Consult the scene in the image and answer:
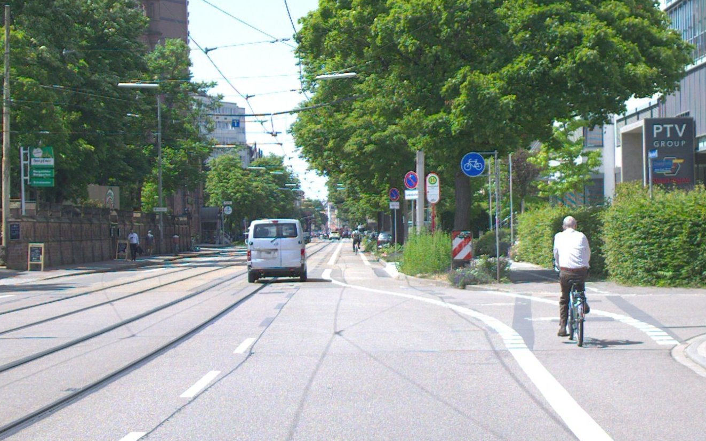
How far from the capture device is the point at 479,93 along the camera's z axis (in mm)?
44997

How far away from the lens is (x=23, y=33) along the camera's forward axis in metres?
76.4

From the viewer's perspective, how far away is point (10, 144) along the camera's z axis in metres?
79.2

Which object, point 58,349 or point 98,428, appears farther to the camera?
point 58,349

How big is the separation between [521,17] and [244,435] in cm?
3480

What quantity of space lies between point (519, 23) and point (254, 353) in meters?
26.5

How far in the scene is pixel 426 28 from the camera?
47.0 meters

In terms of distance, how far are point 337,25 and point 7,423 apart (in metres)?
38.4

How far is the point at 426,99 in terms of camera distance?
156 ft

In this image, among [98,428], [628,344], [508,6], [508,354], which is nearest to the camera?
[98,428]

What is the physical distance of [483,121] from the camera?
1768 inches

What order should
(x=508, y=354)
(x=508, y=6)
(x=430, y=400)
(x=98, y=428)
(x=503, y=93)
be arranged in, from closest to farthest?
(x=98, y=428), (x=430, y=400), (x=508, y=354), (x=503, y=93), (x=508, y=6)

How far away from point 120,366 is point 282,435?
22.7 feet

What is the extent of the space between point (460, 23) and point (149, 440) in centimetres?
3447

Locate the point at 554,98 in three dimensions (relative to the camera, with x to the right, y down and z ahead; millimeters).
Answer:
(5058, -3023, 45939)

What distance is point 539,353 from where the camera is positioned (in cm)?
2193

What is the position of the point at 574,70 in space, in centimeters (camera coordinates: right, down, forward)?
(552, -373, 4584)

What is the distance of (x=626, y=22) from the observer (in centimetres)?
4919

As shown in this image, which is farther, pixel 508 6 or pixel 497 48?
pixel 497 48

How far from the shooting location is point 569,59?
53.8 metres

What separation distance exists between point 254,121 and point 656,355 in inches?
2193

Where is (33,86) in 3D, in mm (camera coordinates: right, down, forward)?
(-13862, -5773, 79115)
